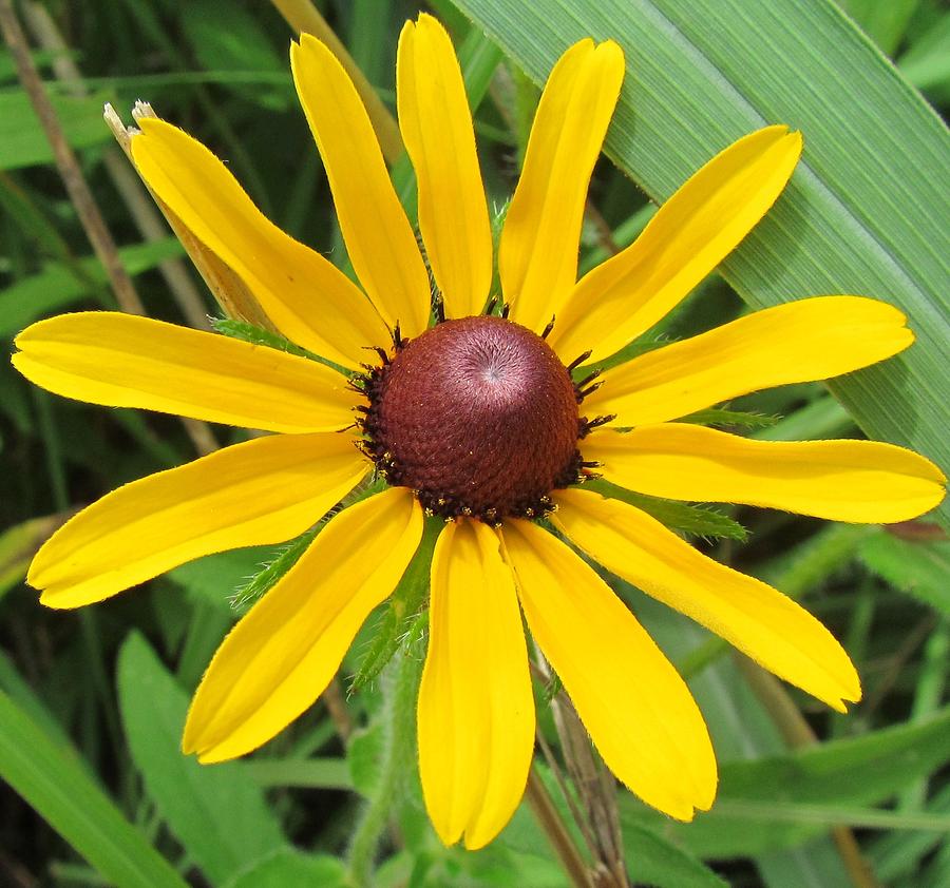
[request] What is the distance between the camera and the flower disc florets? Measure in cm.
[reply] 12
[request] Which one is more distant from the lens: the green leaf at x=184, y=783 or the green sepal at x=400, y=609?
[reply] green leaf
[request] Compute the depth of pixel x=764, y=317 in camera coordinates. Measure in cm.
[reply] 12
[request] Identify whichever of pixel x=900, y=189 and pixel x=837, y=427 lies farther from the camera.
[reply] pixel x=837, y=427
[request] In the actual world, the flower disc florets at x=476, y=420 is how far from the yellow petal at x=770, y=470? Measure in cm.
[reply] 2
